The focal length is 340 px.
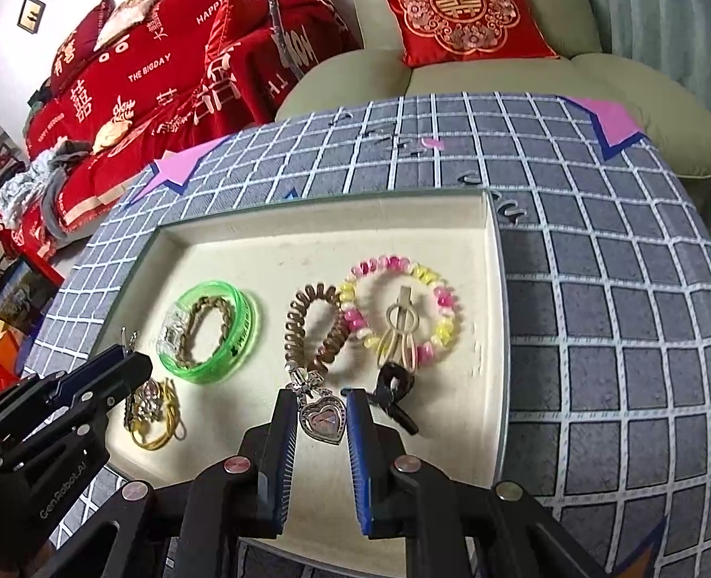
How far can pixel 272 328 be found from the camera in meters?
0.215

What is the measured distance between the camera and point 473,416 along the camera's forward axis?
15.4 centimetres

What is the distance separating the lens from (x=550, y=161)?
0.248 m

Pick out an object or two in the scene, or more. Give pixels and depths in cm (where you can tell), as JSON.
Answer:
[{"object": "silver heart pendant", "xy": [325, 418], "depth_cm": 12.5}, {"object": "cream tray", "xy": [329, 228], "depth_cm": 24.9}, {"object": "grey checked tablecloth", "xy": [619, 325]}, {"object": "pink-yellow bead bracelet", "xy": [443, 298]}, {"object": "brown spiral tie", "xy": [314, 325]}]

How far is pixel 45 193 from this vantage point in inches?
46.33

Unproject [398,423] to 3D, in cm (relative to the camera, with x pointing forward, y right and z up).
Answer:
(15.1, 2.2, -6.3)

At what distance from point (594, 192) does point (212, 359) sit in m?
0.315

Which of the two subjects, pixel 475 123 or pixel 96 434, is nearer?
pixel 96 434

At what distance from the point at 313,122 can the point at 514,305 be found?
0.330 m

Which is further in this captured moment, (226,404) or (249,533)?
(226,404)

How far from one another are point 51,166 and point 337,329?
2.101m

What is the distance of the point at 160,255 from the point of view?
0.285 metres

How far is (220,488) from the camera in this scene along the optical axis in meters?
0.059

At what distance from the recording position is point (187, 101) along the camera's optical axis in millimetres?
996

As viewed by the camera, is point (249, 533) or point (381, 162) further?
point (381, 162)

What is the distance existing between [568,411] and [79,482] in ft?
0.755

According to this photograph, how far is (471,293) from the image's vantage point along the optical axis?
0.195 m

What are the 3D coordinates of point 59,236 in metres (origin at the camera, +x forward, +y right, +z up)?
(1.290, -1.579, 0.335)
